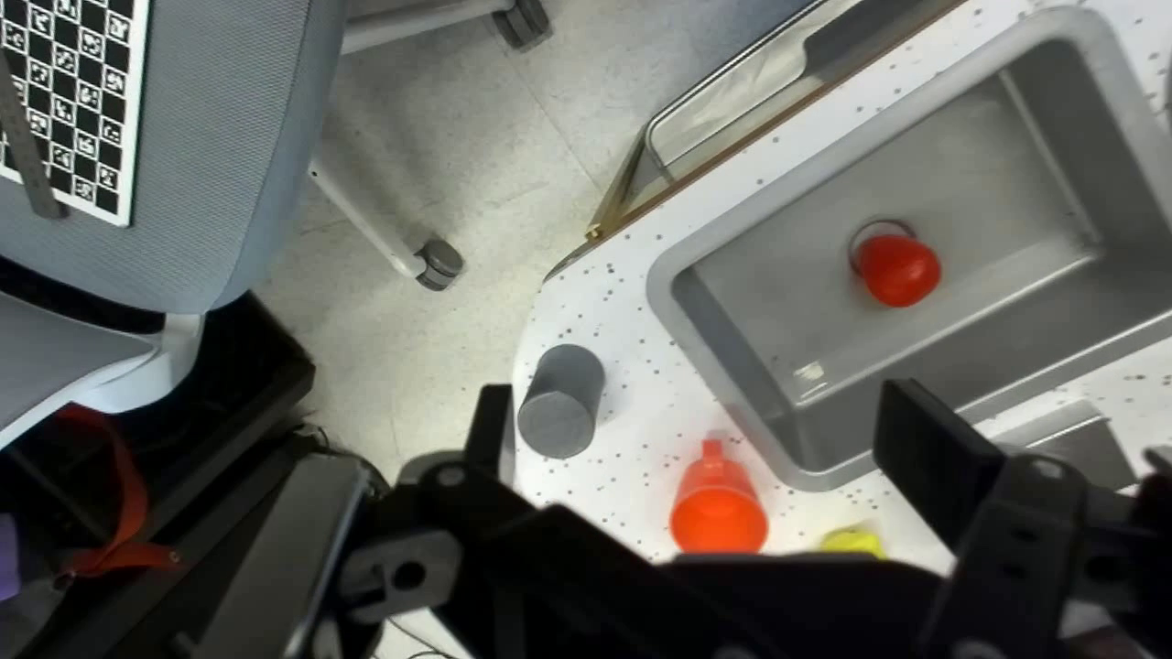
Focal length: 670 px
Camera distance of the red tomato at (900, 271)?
39.7 cm
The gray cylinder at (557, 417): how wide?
3.9 cm
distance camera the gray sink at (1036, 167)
39.1 cm
